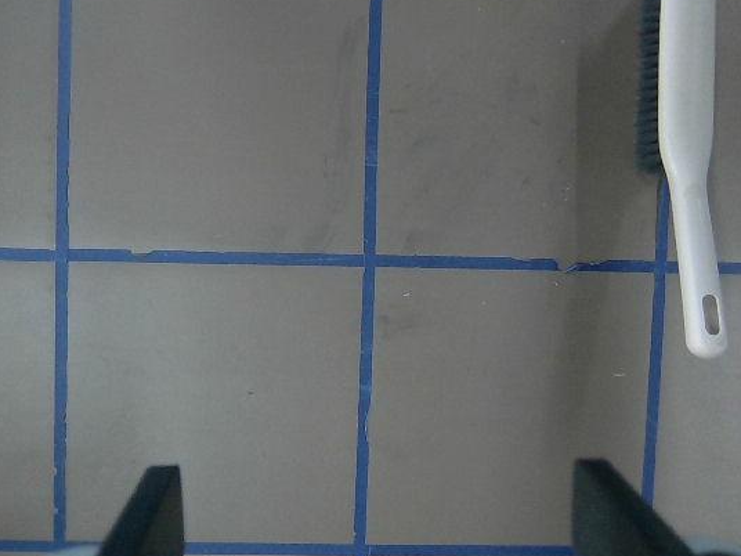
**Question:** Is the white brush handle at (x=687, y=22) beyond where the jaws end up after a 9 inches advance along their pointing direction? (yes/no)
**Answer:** yes

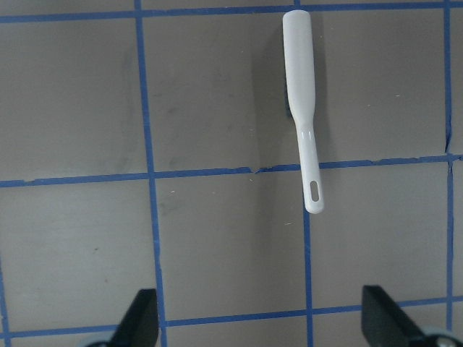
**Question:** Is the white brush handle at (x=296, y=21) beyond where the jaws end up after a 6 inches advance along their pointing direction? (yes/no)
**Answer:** yes

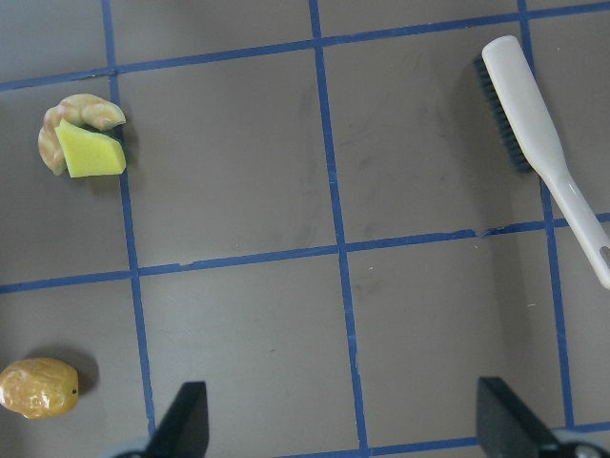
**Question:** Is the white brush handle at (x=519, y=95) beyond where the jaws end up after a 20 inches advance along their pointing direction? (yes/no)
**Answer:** no

